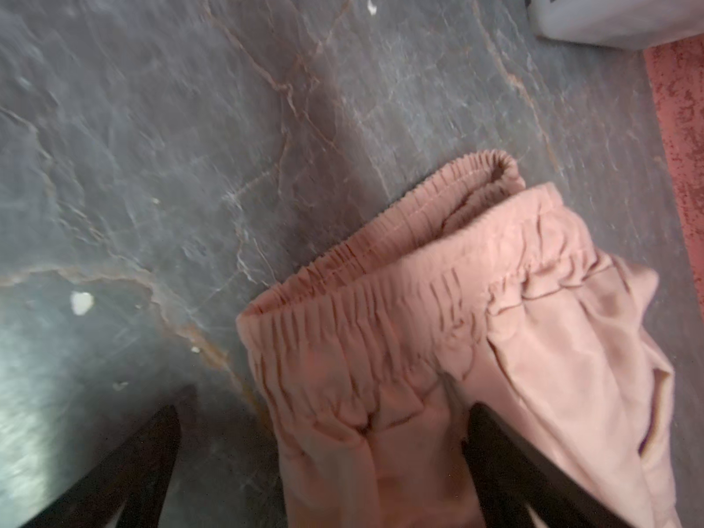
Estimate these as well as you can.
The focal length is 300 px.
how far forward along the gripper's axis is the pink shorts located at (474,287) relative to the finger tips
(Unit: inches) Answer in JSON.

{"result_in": 0.9}

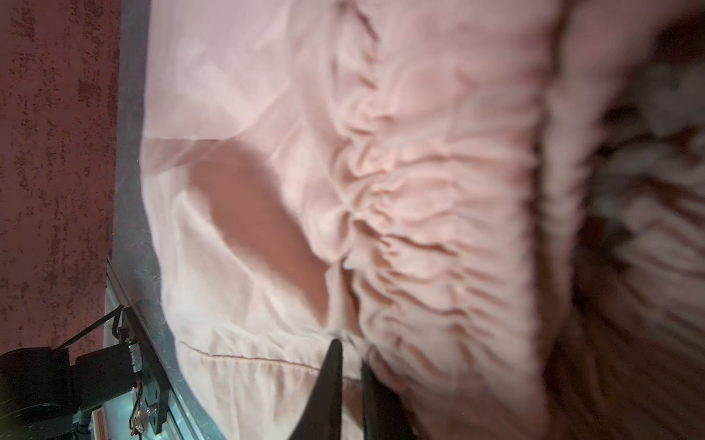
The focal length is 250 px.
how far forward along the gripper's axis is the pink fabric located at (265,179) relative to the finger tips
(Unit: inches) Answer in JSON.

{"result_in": 1.5}

